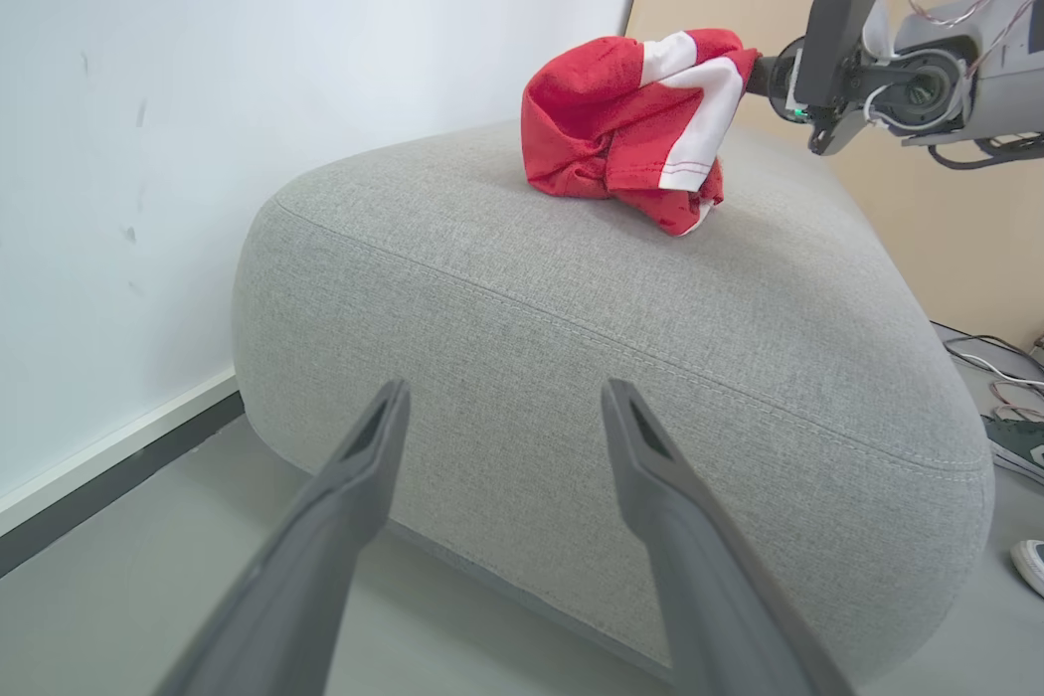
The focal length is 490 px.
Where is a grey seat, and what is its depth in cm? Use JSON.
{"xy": [562, 329], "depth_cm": 28.8}
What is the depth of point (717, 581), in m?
0.073
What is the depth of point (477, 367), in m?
0.301
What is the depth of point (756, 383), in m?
0.268
